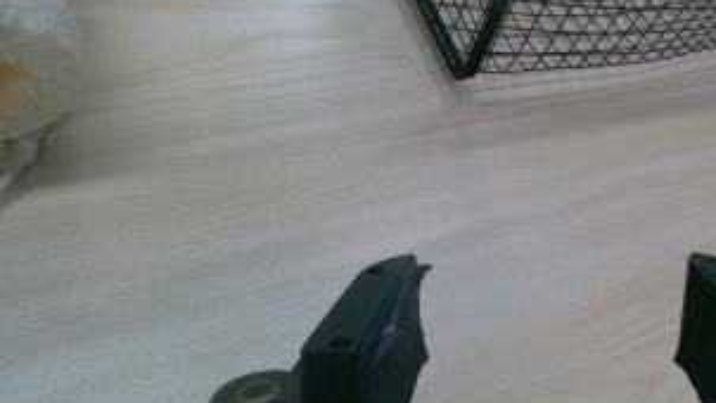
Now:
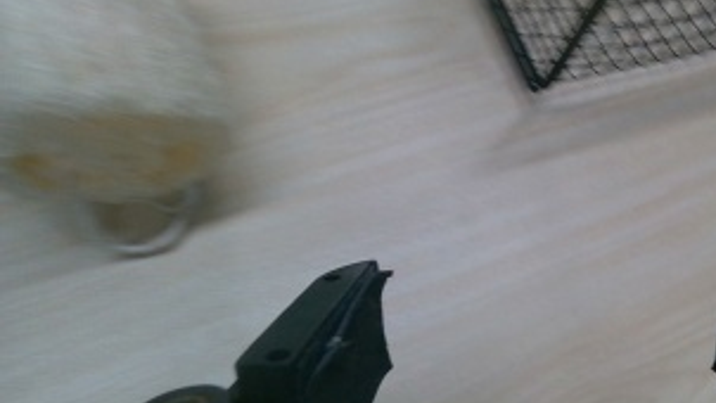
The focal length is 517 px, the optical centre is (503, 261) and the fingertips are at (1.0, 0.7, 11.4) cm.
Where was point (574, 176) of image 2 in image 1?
[502, 169]
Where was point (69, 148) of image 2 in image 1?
out of view
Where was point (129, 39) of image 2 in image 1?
out of view
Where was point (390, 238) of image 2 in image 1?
[287, 217]
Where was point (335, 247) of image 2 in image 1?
[217, 222]
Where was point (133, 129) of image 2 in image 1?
out of view
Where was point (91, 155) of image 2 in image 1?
out of view
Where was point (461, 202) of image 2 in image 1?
[373, 186]
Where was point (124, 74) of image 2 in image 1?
out of view
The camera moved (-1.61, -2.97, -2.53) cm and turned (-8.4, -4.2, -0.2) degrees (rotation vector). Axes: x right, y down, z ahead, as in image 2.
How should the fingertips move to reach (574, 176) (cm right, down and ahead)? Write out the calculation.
In image 1: (502, 169)
Lens distortion: small
Without the rotation = (502, 169) rotated by (8.4, 4.2, 0.2) degrees = (541, 88)
Shift in y = 88 − 176 = -88 px
Pixels from centre = 88 − 261 = -173 px
Depth = (focal length × move down − pixels from centre × move ahead) ÷ shift = (517 × (-2.97) − (-173) × (-2.53)) ÷ (-88) = (-1535.49 − 437.69) ÷ (-88) = -1973.18 ÷ (-88) = 22.4 cm
Right of the camera = (x − centre x) × depth ÷ focal length = (574 − 503) × 22.4 ÷ 517 = 3.1 cm
Down from the camera = (y − centre y) × depth ÷ focal length = (176 − 261) × 22.4 ÷ 517 = -3.7 cm
Offset = (right, down, depth) − fingertips = (3.1, -3.7, 22.4) − (1.0, 0.7, 11.4) = (2.1, -4.4, 11.0) cm
Would closing now pinch that exact spot? no
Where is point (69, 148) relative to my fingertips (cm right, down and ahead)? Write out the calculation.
In image 1: out of view, so can't triangulate
Depth ≈ 12.3 cm
Right of the camera = (x − centre x) × depth ÷ focal length = (69 − 503) × 12.3 ÷ 517 = -10.3 cm
Down from the camera = (y − centre y) × depth ÷ focal length = (148 − 261) × 12.3 ÷ 517 = -2.7 cm
Offset = (right, down, depth) − fingertips = (-10.3, -2.7, 12.3) − (1.0, 0.7, 11.4) = (-11.3, -3.4, 0.9) cm
Would closing now pinch that exact spot? no
